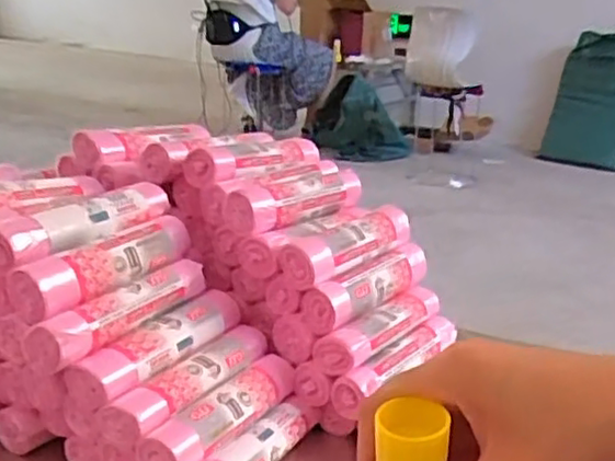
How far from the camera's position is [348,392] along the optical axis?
42.1 cm

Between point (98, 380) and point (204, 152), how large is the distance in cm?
18.0

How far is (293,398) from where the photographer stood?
44.7cm

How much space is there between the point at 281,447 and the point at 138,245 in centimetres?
14.7

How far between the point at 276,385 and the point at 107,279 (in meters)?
0.116

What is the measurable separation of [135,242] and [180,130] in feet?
0.637

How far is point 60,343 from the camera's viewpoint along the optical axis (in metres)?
0.368

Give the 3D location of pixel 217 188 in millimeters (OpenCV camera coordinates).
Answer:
(-57, -24, 481)

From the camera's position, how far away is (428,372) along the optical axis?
0.280m

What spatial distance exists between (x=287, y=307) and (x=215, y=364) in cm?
6.6

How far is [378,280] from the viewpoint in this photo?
476 mm

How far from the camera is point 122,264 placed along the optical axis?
0.421 m

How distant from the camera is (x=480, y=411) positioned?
0.263 meters

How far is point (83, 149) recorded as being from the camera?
1.771 ft

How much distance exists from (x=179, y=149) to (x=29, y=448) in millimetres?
224

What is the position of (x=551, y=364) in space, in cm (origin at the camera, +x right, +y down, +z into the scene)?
(9.7, 5.3, 26.6)

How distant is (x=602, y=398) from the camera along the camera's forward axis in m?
0.252

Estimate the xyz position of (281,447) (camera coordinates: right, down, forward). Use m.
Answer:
(-0.015, 0.129, 0.405)
